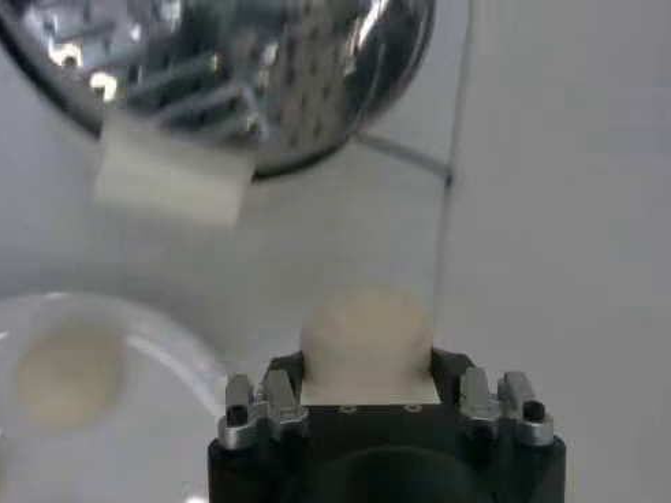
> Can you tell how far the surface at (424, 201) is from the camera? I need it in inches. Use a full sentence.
The distance between the lens and the surface at (424, 201) is 22.3 in.
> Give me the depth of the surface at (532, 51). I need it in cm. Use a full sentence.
From where the picture was taken, the surface at (532, 51) is about 66.1 cm away.
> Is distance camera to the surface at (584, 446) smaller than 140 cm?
yes
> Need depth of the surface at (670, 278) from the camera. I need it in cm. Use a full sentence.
Measured from the camera, the surface at (670, 278) is 72.7 cm away.
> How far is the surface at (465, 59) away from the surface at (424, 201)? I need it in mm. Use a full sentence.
The actual distance between the surface at (465, 59) and the surface at (424, 201) is close to 220 mm.
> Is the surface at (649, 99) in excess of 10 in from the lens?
yes
